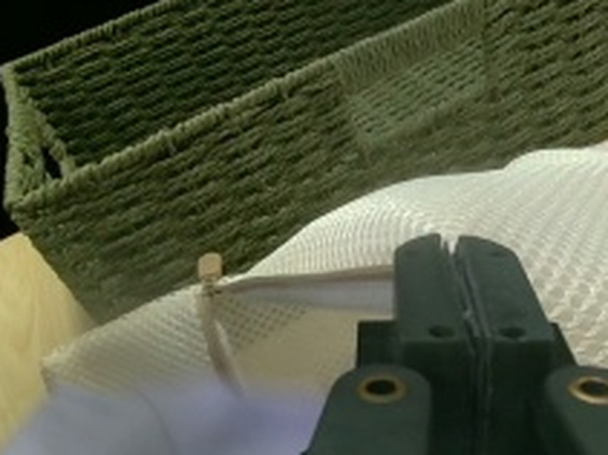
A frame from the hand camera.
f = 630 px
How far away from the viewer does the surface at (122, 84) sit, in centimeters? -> 50.5cm
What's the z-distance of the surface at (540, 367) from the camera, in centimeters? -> 7.8cm
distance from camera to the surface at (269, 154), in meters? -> 0.298m
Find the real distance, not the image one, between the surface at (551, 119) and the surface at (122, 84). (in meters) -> 0.323m
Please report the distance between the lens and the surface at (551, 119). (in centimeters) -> 34.8cm
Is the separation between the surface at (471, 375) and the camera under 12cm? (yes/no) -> Yes
